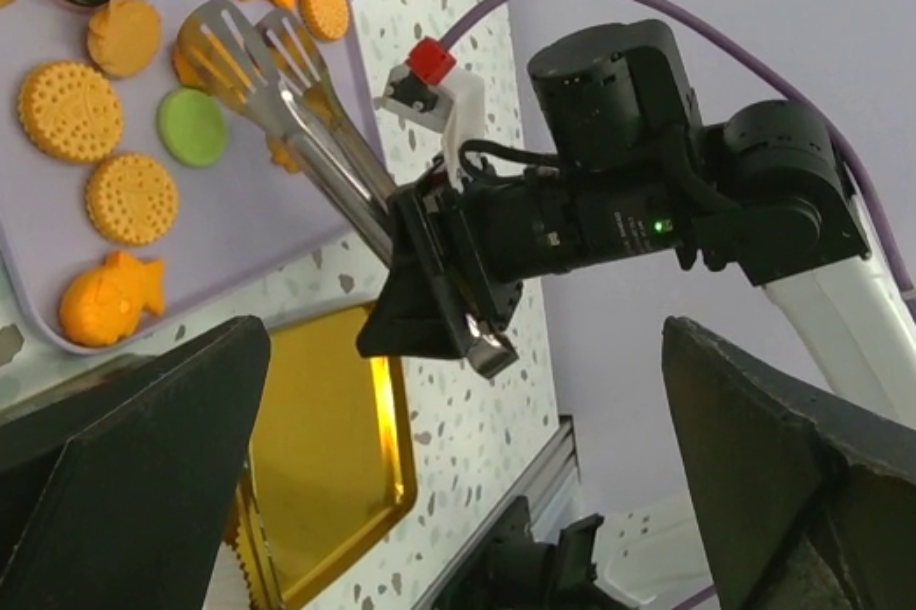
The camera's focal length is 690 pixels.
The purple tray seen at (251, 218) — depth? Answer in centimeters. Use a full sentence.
Relative to the camera, the purple tray seen at (251, 218) sits at a depth of 43.3 centimeters.
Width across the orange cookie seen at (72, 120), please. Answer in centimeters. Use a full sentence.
A gripper closing on the orange cookie seen at (72, 120) needs an opening of about 4.5 centimeters.
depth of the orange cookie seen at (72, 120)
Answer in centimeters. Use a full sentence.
The distance from the camera to the orange cookie seen at (72, 120) is 31.8 centimeters.
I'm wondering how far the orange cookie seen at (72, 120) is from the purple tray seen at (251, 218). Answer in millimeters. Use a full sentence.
Measured in 3D, the distance from the purple tray seen at (251, 218) to the orange cookie seen at (72, 120) is 132 millimeters.
